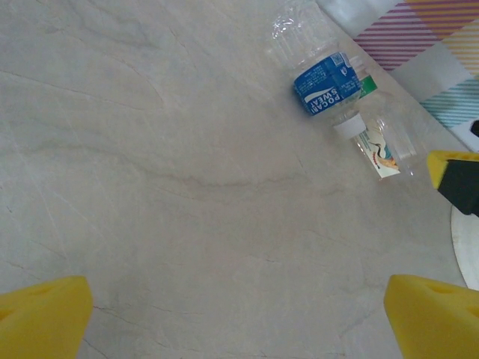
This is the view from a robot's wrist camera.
Q1. For a 10 centimeters opening, is the blue label narrow enough? Return a boolean.
A1. True

Q2. I want to know how far the blue label is from the camera. In cm, please. Answer in a sentence.
A2. From where the picture was taken, the blue label is about 30.0 centimeters away.

Q3. How much distance separates the camera from the bottle at (304, 44) (cm)? Answer in a sentence.
A3. In camera coordinates, the bottle at (304, 44) has a depth of 30.7 centimeters.

